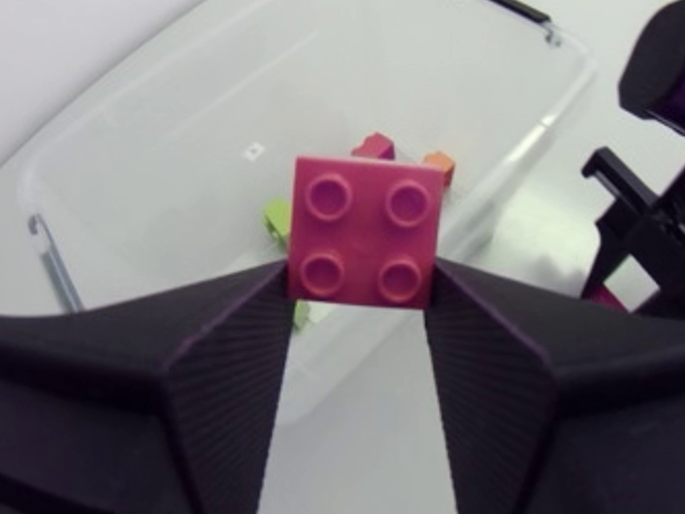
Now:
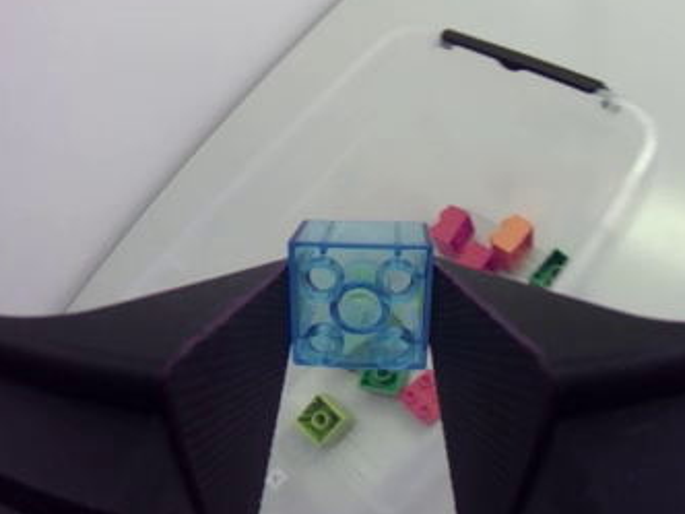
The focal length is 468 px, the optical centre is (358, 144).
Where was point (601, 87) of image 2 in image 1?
[548, 21]
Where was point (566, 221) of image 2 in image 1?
[485, 161]
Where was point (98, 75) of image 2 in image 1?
out of view
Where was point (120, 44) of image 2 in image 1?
out of view
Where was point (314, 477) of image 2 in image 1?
hidden
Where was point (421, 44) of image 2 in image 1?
out of view
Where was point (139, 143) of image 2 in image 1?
[69, 38]
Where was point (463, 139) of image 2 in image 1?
[400, 64]
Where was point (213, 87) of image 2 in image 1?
out of view
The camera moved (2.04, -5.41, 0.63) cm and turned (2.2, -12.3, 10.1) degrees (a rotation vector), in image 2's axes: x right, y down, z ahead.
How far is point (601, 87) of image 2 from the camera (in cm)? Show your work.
Same point in image 1: (548, 21)
Lens distortion: too large to triangulate
Estimated depth ~ 21.1 cm
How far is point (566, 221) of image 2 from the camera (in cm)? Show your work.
Same point in image 1: (485, 161)
Lens distortion: too large to triangulate
Estimated depth ~ 31.3 cm
